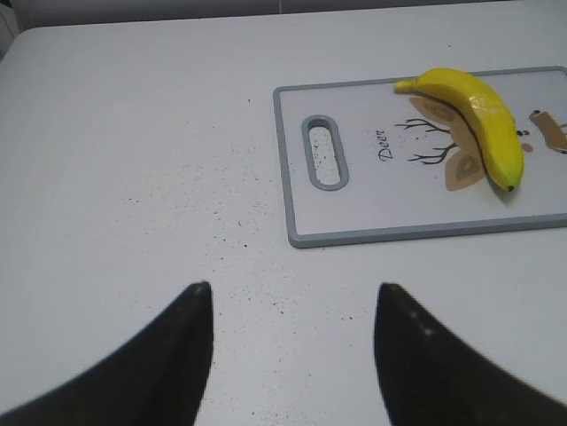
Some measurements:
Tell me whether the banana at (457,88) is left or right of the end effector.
For the banana, it's right.
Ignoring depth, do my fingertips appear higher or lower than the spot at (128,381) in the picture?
In the picture, the fingertips appear higher than the spot at (128,381).
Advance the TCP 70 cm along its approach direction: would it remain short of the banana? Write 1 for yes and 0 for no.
0
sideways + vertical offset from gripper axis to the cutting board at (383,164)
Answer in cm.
The gripper should go 9.4 cm right and 4.8 cm down.
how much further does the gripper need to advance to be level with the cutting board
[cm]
Estimated 32.7 cm.
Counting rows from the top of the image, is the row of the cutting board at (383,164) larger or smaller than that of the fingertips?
The row number is smaller for the cutting board at (383,164).
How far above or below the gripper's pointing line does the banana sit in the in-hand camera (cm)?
Roughly 2.2 cm up.
